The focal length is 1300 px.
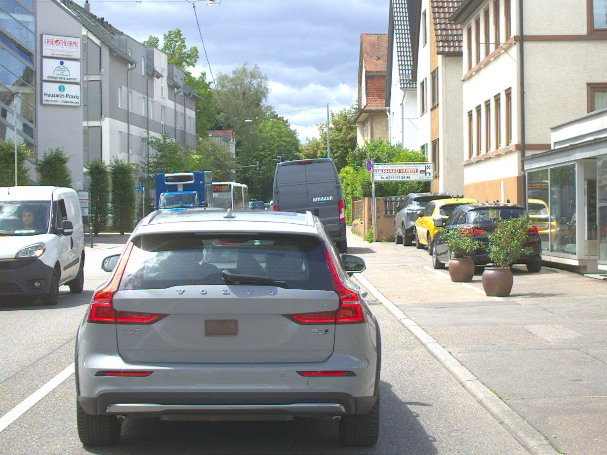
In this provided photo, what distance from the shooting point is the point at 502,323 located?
53.6 ft

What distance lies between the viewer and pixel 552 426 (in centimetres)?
895

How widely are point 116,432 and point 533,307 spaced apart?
464 inches

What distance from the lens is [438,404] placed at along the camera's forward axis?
10156mm

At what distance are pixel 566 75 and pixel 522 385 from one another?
2473 centimetres

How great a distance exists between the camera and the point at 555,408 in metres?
9.65

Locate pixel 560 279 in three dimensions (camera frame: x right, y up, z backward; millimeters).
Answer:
(4796, -960, -24263)

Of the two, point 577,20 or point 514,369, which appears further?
point 577,20

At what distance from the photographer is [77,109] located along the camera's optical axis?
2348 inches

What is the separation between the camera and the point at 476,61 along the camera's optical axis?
44205mm

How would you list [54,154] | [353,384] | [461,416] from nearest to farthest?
1. [353,384]
2. [461,416]
3. [54,154]

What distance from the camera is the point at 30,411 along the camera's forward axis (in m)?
9.56

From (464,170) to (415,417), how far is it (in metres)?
41.5

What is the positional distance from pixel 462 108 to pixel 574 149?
21.4 m

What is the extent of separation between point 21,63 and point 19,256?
148ft

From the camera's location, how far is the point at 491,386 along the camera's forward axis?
10919mm

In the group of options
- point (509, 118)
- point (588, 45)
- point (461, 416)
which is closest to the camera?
point (461, 416)

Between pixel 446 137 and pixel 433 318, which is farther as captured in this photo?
pixel 446 137

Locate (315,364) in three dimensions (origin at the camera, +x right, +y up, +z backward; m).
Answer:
(0.07, -0.75, -7.15)

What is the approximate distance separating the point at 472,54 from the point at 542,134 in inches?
633

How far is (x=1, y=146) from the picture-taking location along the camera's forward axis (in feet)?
188

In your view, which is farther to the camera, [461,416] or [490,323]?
[490,323]

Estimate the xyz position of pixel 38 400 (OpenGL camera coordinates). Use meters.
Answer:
(-2.09, -1.35, -10.22)
